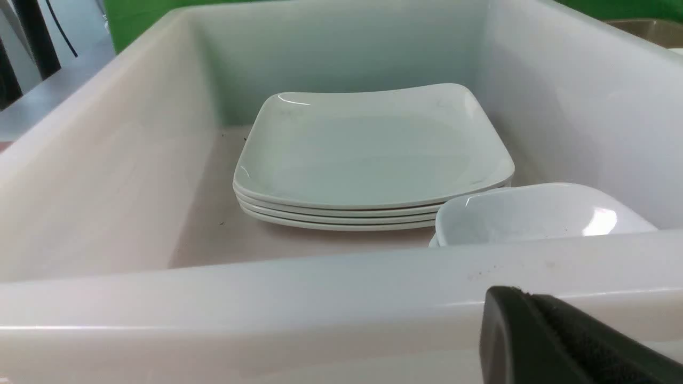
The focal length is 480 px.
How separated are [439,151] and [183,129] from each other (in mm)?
245

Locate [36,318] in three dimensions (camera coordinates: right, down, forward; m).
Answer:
(-0.089, 0.035, 0.141)

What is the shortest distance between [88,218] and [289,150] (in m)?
0.210

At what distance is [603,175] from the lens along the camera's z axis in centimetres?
35.9

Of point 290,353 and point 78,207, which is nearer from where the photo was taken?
point 290,353

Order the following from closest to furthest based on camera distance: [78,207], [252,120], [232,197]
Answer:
[78,207]
[232,197]
[252,120]

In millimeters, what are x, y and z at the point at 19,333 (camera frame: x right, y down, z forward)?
(-93, 39, 138)

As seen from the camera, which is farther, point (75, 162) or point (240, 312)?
point (75, 162)

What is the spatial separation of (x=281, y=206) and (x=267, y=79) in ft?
0.859

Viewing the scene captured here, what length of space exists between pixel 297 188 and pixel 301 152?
6.4cm

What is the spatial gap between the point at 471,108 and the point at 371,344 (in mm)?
397

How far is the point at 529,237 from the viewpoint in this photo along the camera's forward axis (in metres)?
0.297

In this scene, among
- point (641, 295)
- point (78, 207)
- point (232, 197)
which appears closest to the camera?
point (641, 295)

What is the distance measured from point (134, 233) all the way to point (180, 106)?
0.171 metres

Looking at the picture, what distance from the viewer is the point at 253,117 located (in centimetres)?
60.9

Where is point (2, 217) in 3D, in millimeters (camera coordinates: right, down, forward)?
(-154, 9, 218)

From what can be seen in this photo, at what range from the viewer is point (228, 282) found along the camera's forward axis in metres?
0.150

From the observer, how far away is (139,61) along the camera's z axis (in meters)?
0.384

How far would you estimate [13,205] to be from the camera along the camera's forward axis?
22.7cm

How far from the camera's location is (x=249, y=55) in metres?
0.571

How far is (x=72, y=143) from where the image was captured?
27.9 cm

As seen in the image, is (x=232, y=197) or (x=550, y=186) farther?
(x=232, y=197)

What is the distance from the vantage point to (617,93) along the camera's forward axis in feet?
1.120
